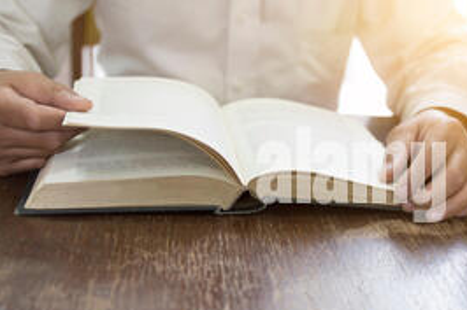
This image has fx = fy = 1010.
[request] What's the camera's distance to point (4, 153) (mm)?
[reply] 887 millimetres.
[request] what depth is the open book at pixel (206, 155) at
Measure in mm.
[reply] 860 millimetres.
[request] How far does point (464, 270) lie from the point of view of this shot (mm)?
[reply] 796 millimetres.
